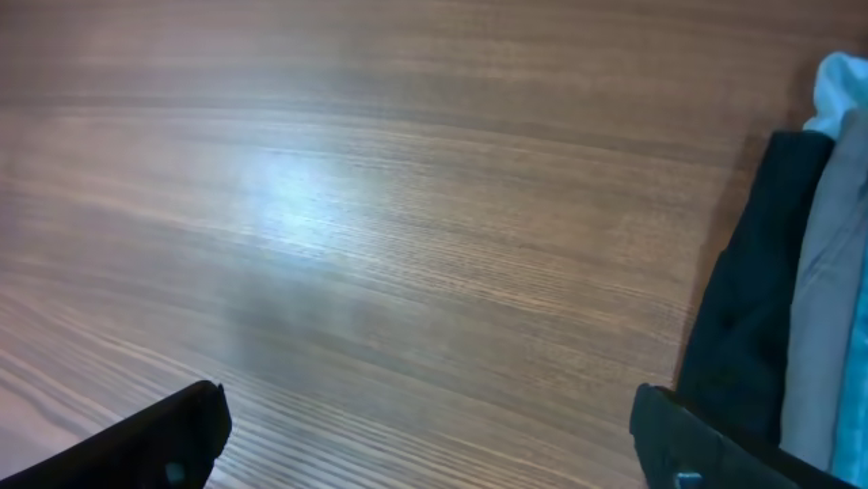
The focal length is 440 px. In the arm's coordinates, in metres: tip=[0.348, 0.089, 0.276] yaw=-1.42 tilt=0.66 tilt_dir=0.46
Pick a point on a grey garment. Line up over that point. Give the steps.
Grey garment: pixel (814, 313)
Spot straight below the gripper: (509, 350)
Error right in the image ≈ 0.200 m
Error up in the image ≈ 0.027 m
Image right, in the arm's axes = (cos(yaw), sin(yaw)) = (cos(-1.42), sin(-1.42)) = (0.150, -0.989)
Image up, in the arm's axes = (-sin(yaw), cos(yaw)) = (0.989, 0.150)
Move = error right × image right + error up × image up = 0.200 × (0.150, -0.989) + 0.027 × (0.989, 0.150) = (0.057, -0.194) m
Goal = tip + move = (0.348, 0.089) + (0.057, -0.194) = (0.405, -0.105) m
Distance to move = √(0.057² + (-0.194)²) = 0.202 m
Lined up already (within 0.02 m)? 0.202 ≥ 0.02, so no
